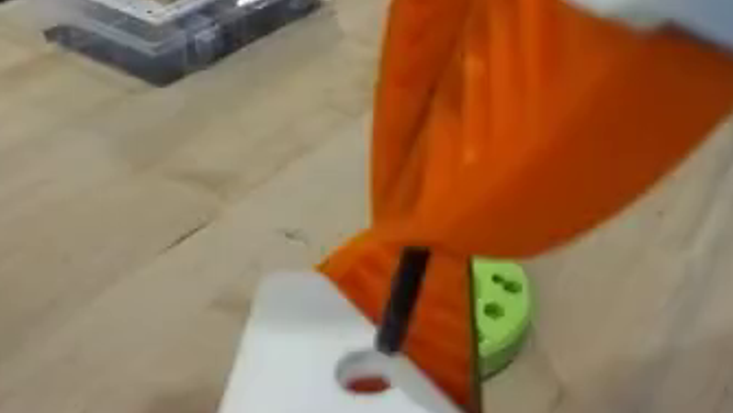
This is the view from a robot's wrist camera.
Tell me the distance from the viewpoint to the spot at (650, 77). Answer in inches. 3.7 inches
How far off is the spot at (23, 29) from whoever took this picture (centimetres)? 62.5 centimetres
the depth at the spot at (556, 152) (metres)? 0.104 metres
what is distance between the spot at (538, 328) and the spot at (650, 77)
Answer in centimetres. 30.9 centimetres
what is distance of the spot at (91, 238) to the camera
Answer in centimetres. 44.0 centimetres
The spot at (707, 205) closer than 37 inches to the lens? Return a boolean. true
